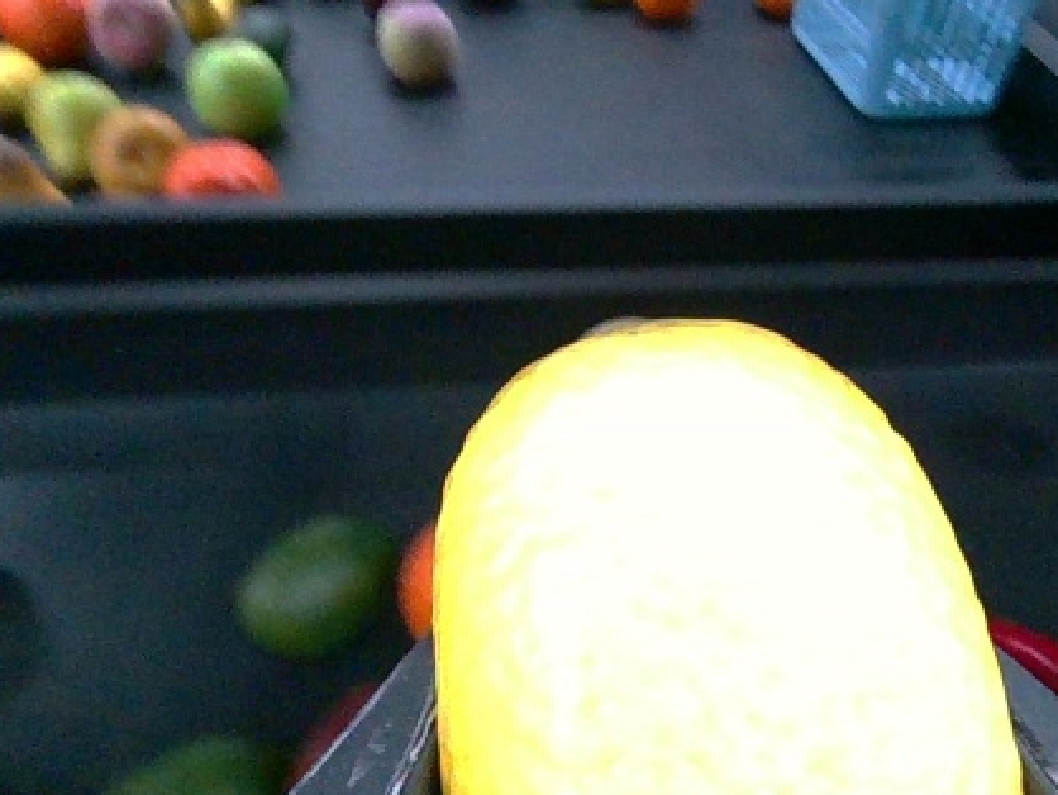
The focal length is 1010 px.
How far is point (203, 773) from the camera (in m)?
0.380
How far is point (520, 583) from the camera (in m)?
0.076
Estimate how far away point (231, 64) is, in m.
0.892
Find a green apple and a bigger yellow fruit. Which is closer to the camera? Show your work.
Green apple: at (234, 82), depth ~ 89.3 cm
Bigger yellow fruit: at (730, 758), depth ~ 6.9 cm
Depths: 6.9 < 89.3
Answer: bigger yellow fruit
